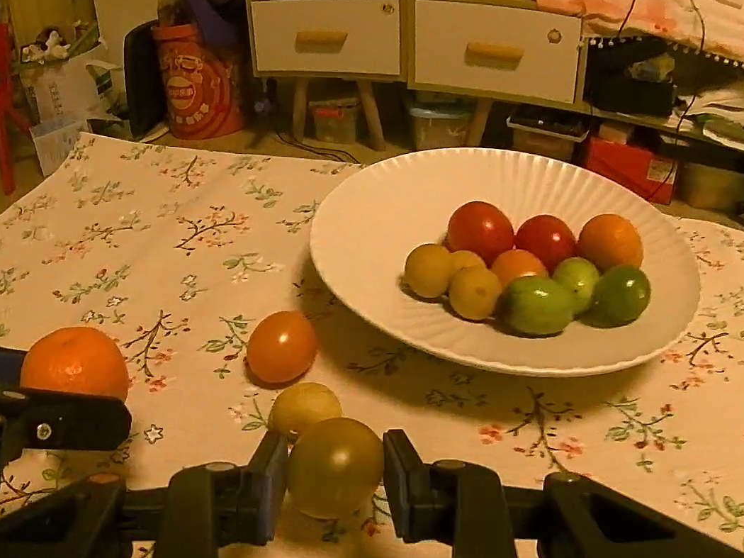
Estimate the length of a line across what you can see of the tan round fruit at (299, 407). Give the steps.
True span: about 2.9 cm
Edges: (267, 421), (333, 393)
Span in the image = sqrt((333 - 267)^2 + (421 - 393)^2) = 72 px
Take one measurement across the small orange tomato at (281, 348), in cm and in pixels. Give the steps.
True span: about 3.4 cm
Edges: (245, 359), (317, 339)
Span in the image = sqrt((317 - 245)^2 + (359 - 339)^2) = 75 px
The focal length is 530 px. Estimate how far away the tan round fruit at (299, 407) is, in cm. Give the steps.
Depth = focal length * true span / span in the image = 530 * 2.9 / 72 = 21.3 cm
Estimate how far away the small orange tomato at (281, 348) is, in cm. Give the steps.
Depth = focal length * true span / span in the image = 530 * 3.4 / 75 = 24.0 cm
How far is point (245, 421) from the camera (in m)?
0.225
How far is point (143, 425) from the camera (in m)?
0.226
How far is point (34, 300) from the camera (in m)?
0.300
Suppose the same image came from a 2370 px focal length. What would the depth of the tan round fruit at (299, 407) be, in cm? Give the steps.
Depth = focal length * true span / span in the image = 2370 * 2.9 / 72 = 95.5 cm
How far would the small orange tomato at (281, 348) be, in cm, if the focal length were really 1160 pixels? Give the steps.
Depth = focal length * true span / span in the image = 1160 * 3.4 / 75 = 52.6 cm
